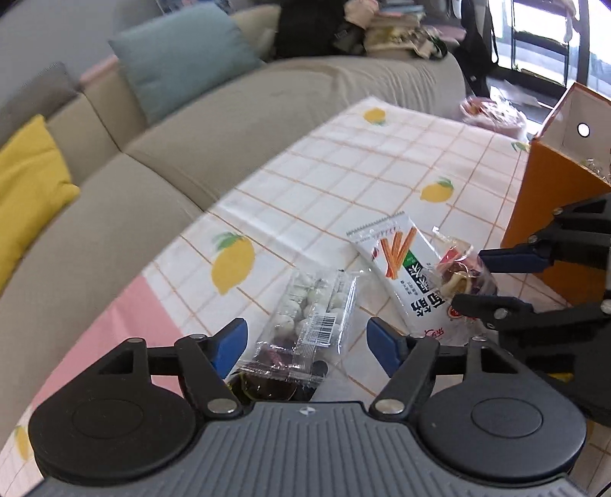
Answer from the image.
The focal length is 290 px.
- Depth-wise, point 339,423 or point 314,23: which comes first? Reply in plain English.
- Should be point 339,423.
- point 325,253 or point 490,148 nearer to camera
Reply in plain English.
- Point 325,253 is closer to the camera.
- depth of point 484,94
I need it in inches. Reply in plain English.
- It's about 37 inches away.
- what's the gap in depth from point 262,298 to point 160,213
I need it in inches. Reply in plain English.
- Around 6 inches, I think.
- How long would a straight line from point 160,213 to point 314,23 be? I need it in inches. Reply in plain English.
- That's roughly 32 inches.
